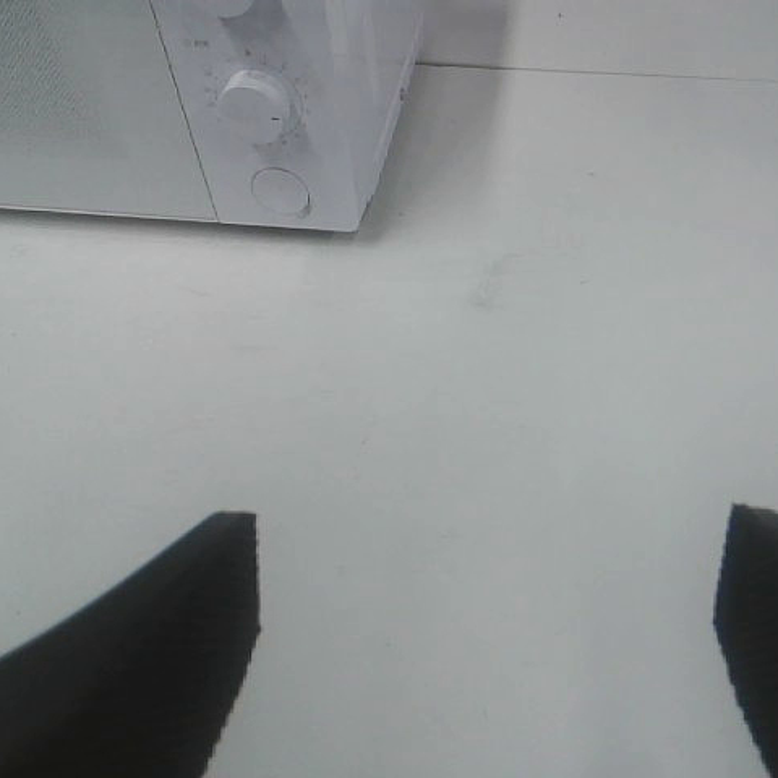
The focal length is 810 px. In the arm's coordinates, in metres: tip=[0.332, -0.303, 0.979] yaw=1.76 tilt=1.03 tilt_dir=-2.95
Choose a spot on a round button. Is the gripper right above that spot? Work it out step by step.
Round button: at (279, 190)
Where the gripper would land: below the picture
Gap right in the picture ≈ -0.121 m
Gap up in the picture ≈ 0.344 m
Picture right, in the arm's axes = (cos(yaw), sin(yaw)) = (cos(1.76), sin(1.76)) = (-0.188, 0.982)
Picture up, in the arm's axes = (-sin(yaw), cos(yaw)) = (-0.982, -0.188)
Move = gap right · picture right + gap up · picture up = -0.121 · (-0.188, 0.982) + 0.344 · (-0.982, -0.188) = (-0.315, -0.183) m
Goal = tip + move = (0.332, -0.303) + (-0.315, -0.183) = (0.017, -0.486) m
Distance to move = √((-0.315)² + (-0.183)²) = 0.364 m
Lined up (within 0.02 m)? 0.364 ≥ 0.02, so no
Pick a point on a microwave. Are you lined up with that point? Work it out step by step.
Microwave: at (232, 112)
Where the gripper would land: below the picture
Gap right in the picture ≈ -0.134 m
Gap up in the picture ≈ 0.333 m
Picture right, in the arm's axes = (cos(yaw), sin(yaw)) = (cos(1.76), sin(1.76)) = (-0.188, 0.982)
Picture up, in the arm's axes = (-sin(yaw), cos(yaw)) = (-0.982, -0.188)
Move = gap right · picture right + gap up · picture up = -0.134 · (-0.188, 0.982) + 0.333 · (-0.982, -0.188) = (-0.302, -0.194) m
Goal = tip + move = (0.332, -0.303) + (-0.302, -0.194) = (0.030, -0.497) m
Distance to move = √((-0.302)² + (-0.194)²) = 0.359 m
Lined up (within 0.02 m)? 0.359 ≥ 0.02, so no
